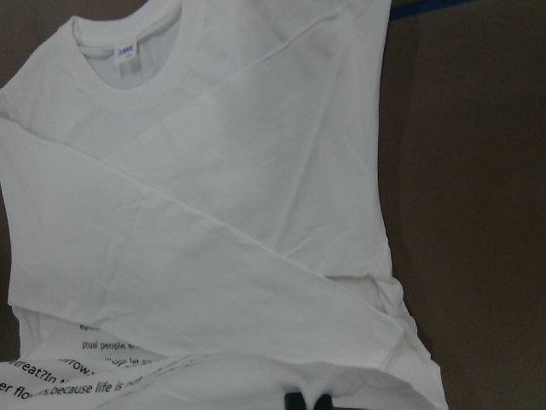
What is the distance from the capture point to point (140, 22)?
41.6 centimetres

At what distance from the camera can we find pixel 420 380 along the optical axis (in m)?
0.343

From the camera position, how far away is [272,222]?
1.250ft

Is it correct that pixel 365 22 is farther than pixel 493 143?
Yes

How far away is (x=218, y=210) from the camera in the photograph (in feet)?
1.317

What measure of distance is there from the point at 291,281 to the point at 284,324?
1.72 inches

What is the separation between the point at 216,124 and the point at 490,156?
0.246 meters

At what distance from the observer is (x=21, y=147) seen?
49.9cm

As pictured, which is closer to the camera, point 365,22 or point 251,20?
point 365,22

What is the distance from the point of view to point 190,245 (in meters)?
0.419

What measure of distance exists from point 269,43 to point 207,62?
0.067 meters

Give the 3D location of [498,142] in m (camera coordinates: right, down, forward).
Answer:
(0.175, -0.048, 0.308)

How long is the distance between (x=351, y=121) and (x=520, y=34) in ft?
0.456

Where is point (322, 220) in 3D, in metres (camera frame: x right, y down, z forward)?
(0.044, 0.016, 0.362)

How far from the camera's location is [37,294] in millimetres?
513

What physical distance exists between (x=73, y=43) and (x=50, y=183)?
6.64 inches

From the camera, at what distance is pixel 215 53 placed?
386 mm

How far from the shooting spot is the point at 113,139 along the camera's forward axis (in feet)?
1.451

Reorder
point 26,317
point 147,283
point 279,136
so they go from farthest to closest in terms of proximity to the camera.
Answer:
1. point 26,317
2. point 147,283
3. point 279,136

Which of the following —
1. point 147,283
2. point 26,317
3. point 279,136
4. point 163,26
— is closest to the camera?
point 279,136

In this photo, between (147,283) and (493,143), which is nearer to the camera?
(493,143)

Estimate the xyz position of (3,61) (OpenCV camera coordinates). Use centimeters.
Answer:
(-34.4, -18.2, 49.9)

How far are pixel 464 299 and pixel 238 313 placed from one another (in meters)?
0.212
